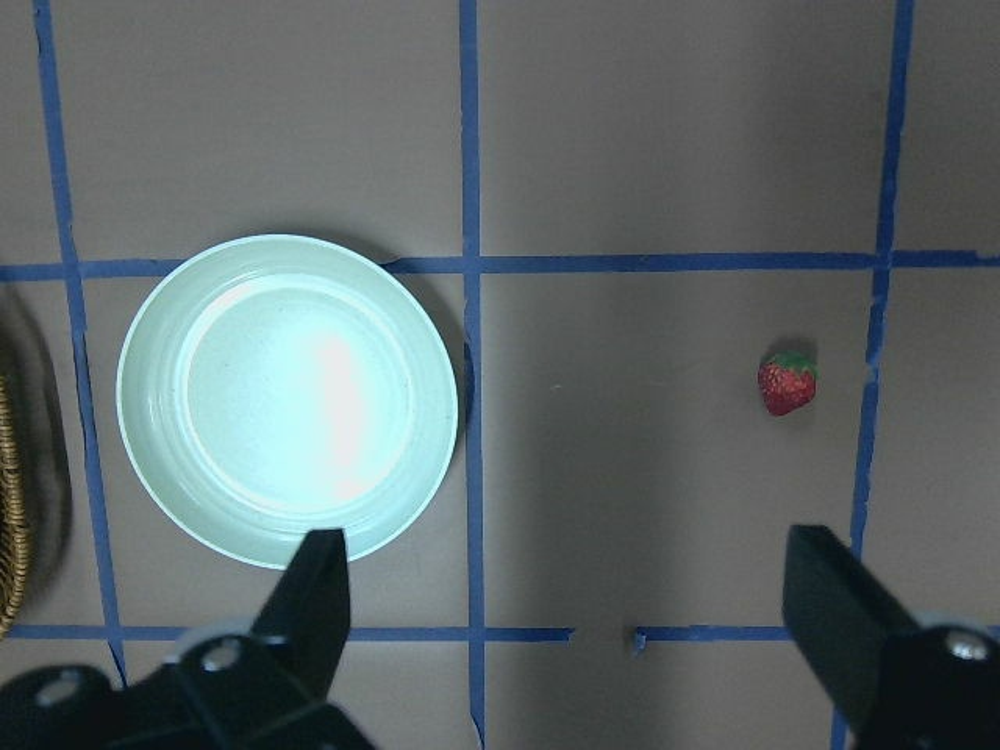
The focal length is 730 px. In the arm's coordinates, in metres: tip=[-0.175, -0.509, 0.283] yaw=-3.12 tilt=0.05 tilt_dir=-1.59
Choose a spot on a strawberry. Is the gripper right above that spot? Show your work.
Strawberry: pixel (786, 378)
Going straight down, the gripper lands at: (541, 362)
Error right in the picture ≈ 0.136 m
Error up in the picture ≈ -0.007 m
Picture right, in the arm's axes = (cos(yaw), sin(yaw)) = (cos(-3.12), sin(-3.12)) = (-1.000, -0.022)
Picture up, in the arm's axes = (-sin(yaw), cos(yaw)) = (0.022, -1.000)
Move = error right * picture right + error up * picture up = 0.136 * (-1.000, -0.022) + (-0.007) * (0.022, -1.000) = (-0.136, 0.004) m
Goal = tip + move = (-0.175, -0.509) + (-0.136, 0.004) = (-0.311, -0.505) m
Length of the move = sqrt((-0.136)^2 + 0.004^2) = 0.136 m
Lined up (within 0.02 m)? 0.136 >= 0.02, so no
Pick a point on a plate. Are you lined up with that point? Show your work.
Plate: pixel (289, 402)
Going straight down, the gripper lands at: (541, 362)
Error right in the picture ≈ -0.150 m
Error up in the picture ≈ -0.021 m
Picture right, in the arm's axes = (cos(yaw), sin(yaw)) = (cos(-3.12), sin(-3.12)) = (-1.000, -0.022)
Picture up, in the arm's axes = (-sin(yaw), cos(yaw)) = (0.022, -1.000)
Move = error right * picture right + error up * picture up = -0.150 * (-1.000, -0.022) + (-0.021) * (0.022, -1.000) = (0.150, 0.024) m
Goal = tip + move = (-0.175, -0.509) + (0.150, 0.024) = (-0.025, -0.485) m
Length of the move = sqrt(0.150^2 + 0.024^2) = 0.152 m
Lined up (within 0.02 m)? 0.152 >= 0.02, so no
